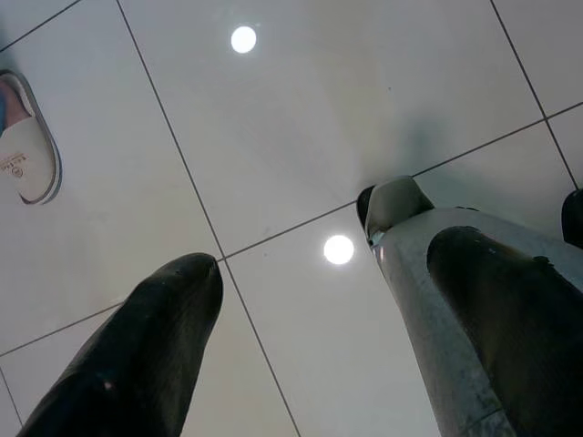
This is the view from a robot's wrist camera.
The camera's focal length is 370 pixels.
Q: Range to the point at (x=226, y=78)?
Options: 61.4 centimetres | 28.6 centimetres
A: 61.4 centimetres
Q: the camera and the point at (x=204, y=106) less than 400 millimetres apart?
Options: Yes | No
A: No
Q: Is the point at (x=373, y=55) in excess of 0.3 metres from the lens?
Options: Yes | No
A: Yes
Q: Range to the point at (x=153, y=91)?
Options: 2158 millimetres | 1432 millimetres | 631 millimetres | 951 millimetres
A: 631 millimetres
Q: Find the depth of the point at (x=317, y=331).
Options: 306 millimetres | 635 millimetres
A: 635 millimetres
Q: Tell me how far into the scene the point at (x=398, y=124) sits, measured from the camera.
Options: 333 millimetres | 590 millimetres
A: 590 millimetres
